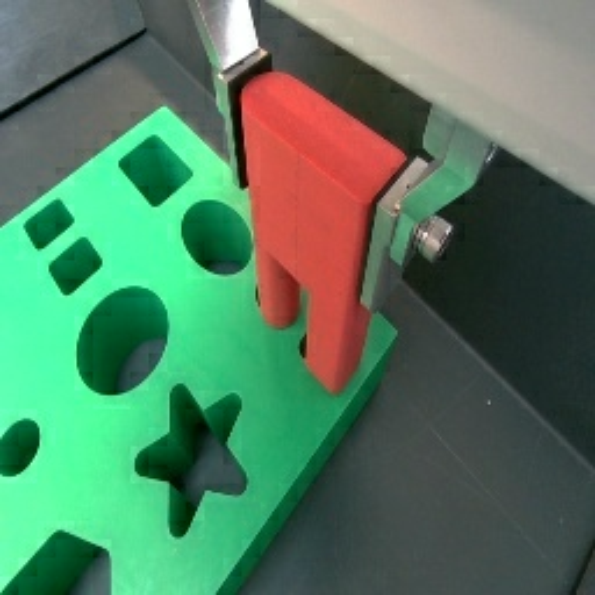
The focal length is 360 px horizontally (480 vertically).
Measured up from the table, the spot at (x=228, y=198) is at 0.050 metres.
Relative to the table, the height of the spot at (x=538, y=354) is 0.027 metres.
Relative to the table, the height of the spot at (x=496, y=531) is 0.000 metres.
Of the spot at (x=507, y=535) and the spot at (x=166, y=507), the spot at (x=166, y=507) is higher.
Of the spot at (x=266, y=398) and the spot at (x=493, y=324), the spot at (x=493, y=324) is lower.
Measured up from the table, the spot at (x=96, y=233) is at 0.050 metres.
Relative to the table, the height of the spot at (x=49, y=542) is 0.047 metres.
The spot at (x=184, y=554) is 0.050 metres above the table.
